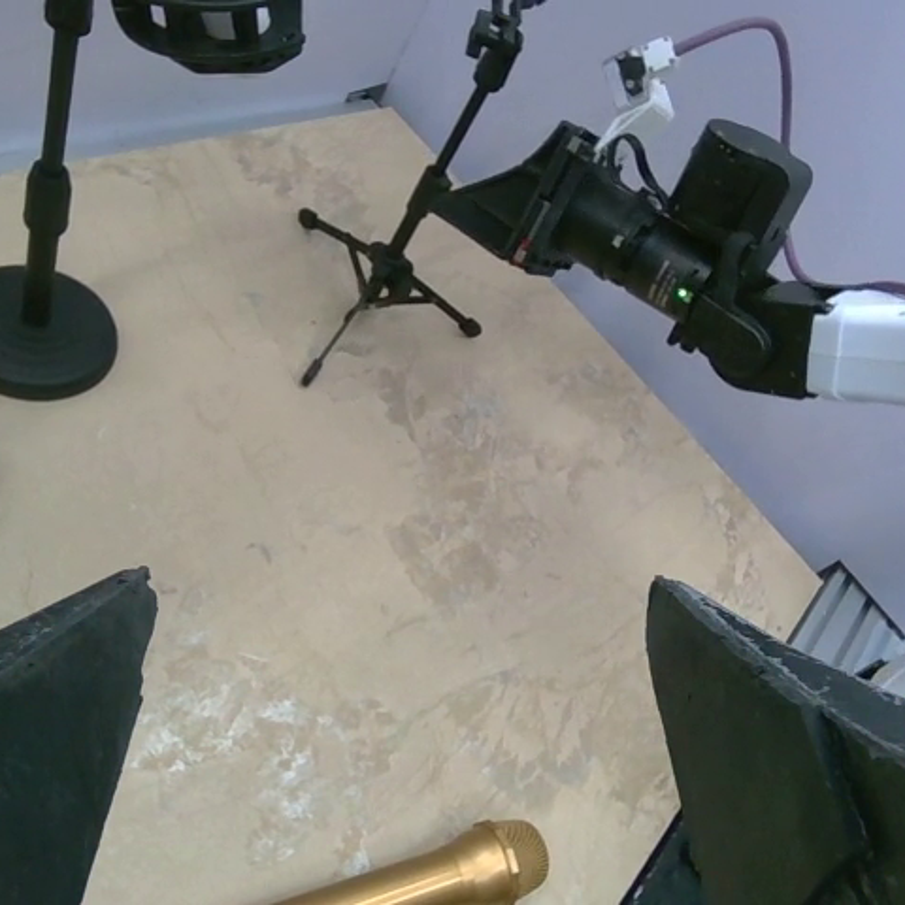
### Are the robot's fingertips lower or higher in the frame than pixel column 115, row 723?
Higher

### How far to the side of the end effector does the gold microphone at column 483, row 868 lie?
Right 3.1 cm

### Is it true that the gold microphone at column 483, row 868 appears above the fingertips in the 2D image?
No

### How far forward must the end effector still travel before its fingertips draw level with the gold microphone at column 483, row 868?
Approximately 5.3 cm

